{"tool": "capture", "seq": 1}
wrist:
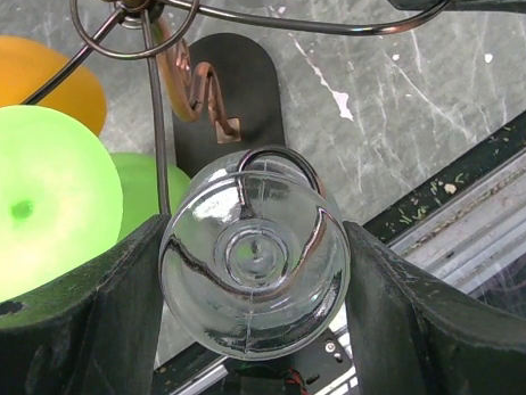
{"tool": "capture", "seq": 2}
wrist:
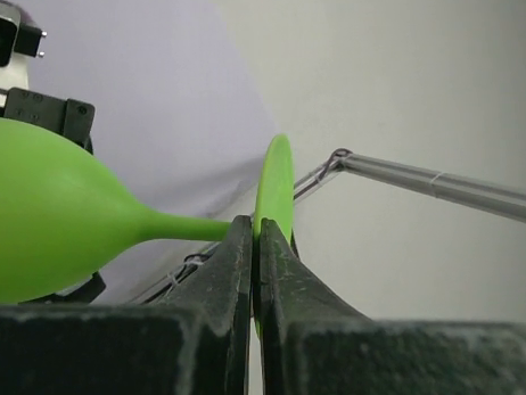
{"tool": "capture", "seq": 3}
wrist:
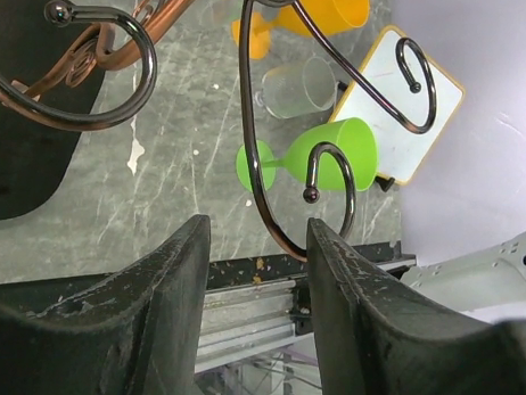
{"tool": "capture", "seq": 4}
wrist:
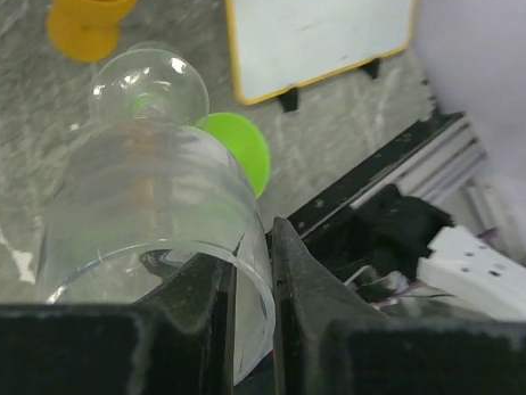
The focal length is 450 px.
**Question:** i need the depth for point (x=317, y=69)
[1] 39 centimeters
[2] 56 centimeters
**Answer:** [2]

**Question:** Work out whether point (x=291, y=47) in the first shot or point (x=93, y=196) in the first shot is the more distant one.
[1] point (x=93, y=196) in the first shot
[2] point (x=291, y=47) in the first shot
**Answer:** [2]

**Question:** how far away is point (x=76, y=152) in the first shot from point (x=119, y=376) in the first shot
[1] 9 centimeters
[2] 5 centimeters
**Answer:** [1]

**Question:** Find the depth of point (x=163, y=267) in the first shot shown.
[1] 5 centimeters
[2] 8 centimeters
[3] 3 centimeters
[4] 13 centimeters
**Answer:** [4]

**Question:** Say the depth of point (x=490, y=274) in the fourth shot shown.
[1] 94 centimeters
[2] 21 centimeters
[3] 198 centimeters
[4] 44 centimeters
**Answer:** [4]

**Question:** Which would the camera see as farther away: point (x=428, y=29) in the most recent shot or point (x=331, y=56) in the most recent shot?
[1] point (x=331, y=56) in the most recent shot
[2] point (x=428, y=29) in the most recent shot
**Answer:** [2]

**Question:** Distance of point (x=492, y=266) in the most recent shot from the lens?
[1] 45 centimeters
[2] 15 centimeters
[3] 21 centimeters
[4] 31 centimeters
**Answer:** [1]

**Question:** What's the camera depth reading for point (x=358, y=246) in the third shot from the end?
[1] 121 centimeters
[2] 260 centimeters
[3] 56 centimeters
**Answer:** [1]

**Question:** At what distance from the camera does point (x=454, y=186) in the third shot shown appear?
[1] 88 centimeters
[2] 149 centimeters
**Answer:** [1]

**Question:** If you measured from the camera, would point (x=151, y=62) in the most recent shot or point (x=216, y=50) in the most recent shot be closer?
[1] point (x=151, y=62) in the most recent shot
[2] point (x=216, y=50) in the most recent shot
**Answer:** [1]

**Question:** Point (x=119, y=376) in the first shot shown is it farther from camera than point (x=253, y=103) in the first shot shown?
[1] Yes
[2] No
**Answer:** [2]

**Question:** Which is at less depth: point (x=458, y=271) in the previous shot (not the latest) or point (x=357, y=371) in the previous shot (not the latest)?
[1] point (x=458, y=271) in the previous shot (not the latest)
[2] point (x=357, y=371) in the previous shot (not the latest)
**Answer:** [2]

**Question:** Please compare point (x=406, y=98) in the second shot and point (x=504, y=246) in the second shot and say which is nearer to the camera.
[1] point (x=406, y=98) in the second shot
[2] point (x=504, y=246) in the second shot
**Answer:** [1]

